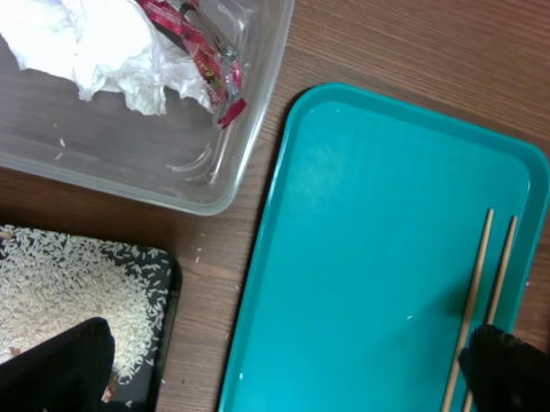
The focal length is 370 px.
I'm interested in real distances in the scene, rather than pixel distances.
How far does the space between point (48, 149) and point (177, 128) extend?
0.338 ft

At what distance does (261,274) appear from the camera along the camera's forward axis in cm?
35.4

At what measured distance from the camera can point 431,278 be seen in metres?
0.390

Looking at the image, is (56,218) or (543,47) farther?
(543,47)

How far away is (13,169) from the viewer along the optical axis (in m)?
0.311

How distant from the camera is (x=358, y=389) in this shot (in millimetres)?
386

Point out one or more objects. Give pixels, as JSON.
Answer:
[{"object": "clear plastic rectangular tub", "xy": [225, 182]}]

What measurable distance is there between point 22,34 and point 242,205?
8.19 inches

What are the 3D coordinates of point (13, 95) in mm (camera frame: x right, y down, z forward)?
(-206, -87, 300)

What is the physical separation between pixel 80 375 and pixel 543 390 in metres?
0.094

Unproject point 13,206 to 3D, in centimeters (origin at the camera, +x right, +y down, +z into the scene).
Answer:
(-21.5, 0.1, 31.4)

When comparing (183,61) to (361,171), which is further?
(361,171)

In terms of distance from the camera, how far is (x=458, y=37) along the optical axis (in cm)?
36.9

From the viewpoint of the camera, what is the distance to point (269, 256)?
1.166 feet

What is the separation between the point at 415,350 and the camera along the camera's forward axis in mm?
395

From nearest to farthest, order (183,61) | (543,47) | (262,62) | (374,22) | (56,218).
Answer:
1. (262,62)
2. (183,61)
3. (56,218)
4. (374,22)
5. (543,47)

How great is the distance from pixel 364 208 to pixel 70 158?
26.7 centimetres

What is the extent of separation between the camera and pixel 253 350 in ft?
1.184
